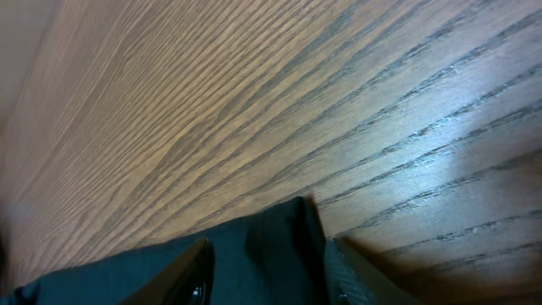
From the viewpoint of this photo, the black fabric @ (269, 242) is 4.5 inches away.
